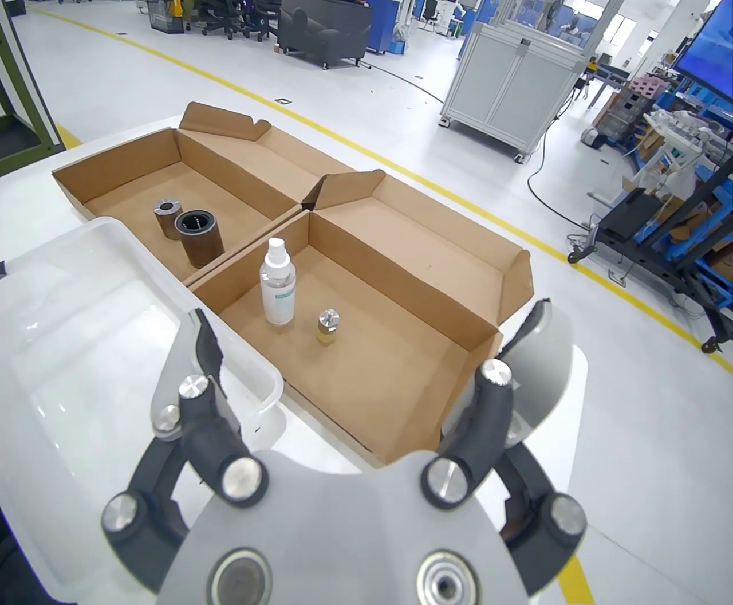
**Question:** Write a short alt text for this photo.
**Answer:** A robot gripper reaches over a white table with cardboard boxes and a translucent plastic bin in a workshop.

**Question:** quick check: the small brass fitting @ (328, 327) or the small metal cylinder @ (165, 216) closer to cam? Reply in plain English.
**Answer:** The small brass fitting is closest.

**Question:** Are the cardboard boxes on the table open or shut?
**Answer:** open

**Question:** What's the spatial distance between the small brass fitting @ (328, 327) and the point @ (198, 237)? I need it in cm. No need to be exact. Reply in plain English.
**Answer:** I'd say 21 centimetres.

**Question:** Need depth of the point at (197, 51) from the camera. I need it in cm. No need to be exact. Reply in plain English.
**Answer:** 255 centimetres.

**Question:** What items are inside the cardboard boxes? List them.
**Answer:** a bottle with a white cap, a small metal and brass-coloured part, two dark cylindrical parts

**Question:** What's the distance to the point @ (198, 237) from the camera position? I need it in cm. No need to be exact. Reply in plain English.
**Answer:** Roughly 36 centimetres.

